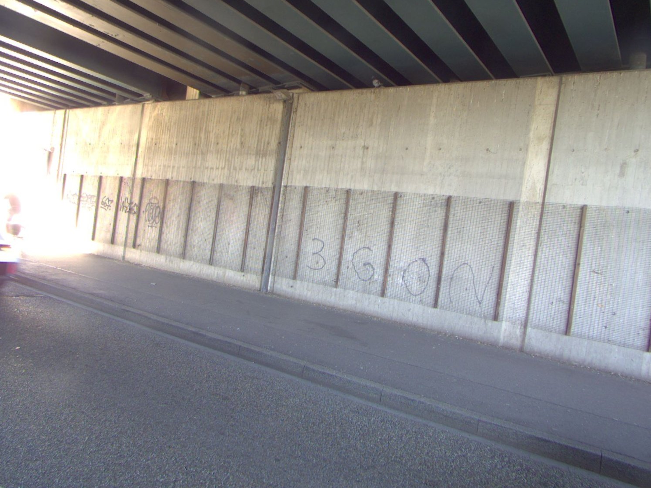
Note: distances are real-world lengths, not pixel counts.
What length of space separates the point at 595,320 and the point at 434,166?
363cm

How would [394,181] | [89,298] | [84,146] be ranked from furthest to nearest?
[84,146] > [394,181] > [89,298]

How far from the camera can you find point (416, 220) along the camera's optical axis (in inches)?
324

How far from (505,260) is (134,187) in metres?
10.5

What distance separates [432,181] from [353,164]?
1.73 m

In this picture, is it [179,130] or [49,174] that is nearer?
[179,130]

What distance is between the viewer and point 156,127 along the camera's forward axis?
12351 mm

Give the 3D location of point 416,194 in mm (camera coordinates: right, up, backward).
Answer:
(1748, 913, -8234)

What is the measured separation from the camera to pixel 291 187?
31.9 feet

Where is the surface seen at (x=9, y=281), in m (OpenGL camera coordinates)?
(-4.95, -0.57, -6.67)

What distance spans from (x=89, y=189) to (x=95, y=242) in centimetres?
173

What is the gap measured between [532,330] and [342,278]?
144 inches

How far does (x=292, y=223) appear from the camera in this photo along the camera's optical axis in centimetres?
968

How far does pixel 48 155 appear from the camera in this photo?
15137mm

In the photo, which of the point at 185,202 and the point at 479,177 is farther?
the point at 185,202

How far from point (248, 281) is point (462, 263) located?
4983 millimetres

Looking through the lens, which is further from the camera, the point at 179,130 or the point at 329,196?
the point at 179,130

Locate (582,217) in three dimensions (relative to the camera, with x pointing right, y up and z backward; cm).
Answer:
(405, 40, -682)

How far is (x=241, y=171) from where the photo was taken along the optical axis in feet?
34.6

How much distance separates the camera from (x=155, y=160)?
1226 cm

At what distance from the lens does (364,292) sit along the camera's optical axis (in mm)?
8652

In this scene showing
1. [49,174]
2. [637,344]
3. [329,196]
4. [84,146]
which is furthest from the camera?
[49,174]

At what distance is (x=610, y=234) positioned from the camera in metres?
6.62
